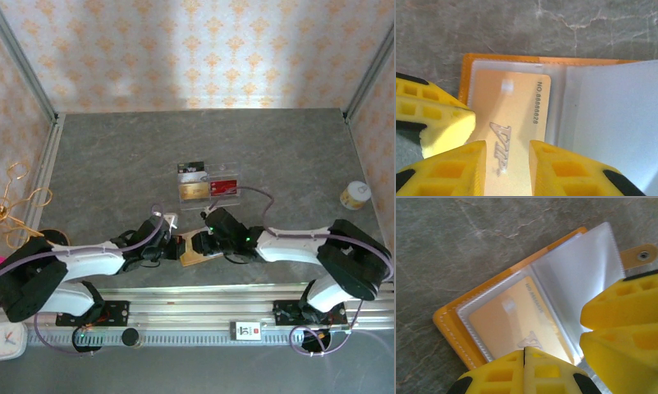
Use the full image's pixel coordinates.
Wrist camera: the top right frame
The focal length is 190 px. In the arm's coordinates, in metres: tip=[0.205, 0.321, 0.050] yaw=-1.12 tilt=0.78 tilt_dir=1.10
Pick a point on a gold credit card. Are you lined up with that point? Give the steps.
Gold credit card: pixel (513, 103)
Spot straight below the gripper: (528, 141)
Error right in the picture: about -0.010 m
Error up in the picture: about 0.021 m
Picture right, in the arm's axes = (cos(yaw), sin(yaw)) = (cos(-1.12), sin(-1.12)) = (0.436, -0.900)
Picture up, in the arm's axes = (-sin(yaw), cos(yaw)) = (0.900, 0.436)
Move = error right * picture right + error up * picture up = -0.010 * (0.436, -0.900) + 0.021 * (0.900, 0.436) = (0.015, 0.018) m
New position = tip + move = (0.205, 0.321) + (0.015, 0.018) = (0.220, 0.339) m
Distance to move = sqrt(0.015^2 + 0.018^2) = 0.023 m
Lined up (within 0.02 m)? 0.023 >= 0.02, so no
